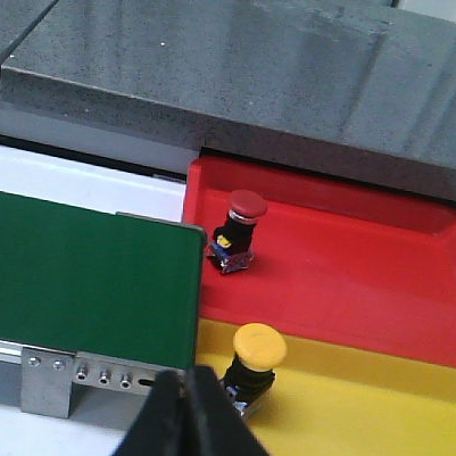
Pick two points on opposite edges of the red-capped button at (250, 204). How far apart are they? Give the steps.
Real span ~ 3.4 cm
Edge pixels: (230, 204), (266, 204)
Span in the image = 266 - 230 = 36 px
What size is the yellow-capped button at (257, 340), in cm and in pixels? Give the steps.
Real span ~ 3.5 cm
Edge pixels: (249, 324), (271, 369)
Span in the image = sqrt((271 - 249)**2 + (369 - 324)**2) = 50 px
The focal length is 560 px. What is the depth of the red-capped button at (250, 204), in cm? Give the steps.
Distance from the camera = focal length * real span / span in the image = 560 * 3.4 / 36 = 52.9 cm
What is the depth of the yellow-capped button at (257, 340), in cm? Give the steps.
Distance from the camera = focal length * real span / span in the image = 560 * 3.5 / 50 = 39.2 cm
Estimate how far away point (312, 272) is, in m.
0.567
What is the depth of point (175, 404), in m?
0.095
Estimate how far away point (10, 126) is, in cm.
62.6
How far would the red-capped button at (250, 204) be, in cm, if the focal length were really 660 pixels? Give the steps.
Distance from the camera = focal length * real span / span in the image = 660 * 3.4 / 36 = 62.3 cm
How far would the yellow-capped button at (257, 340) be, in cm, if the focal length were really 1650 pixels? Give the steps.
Distance from the camera = focal length * real span / span in the image = 1650 * 3.5 / 50 = 115.5 cm
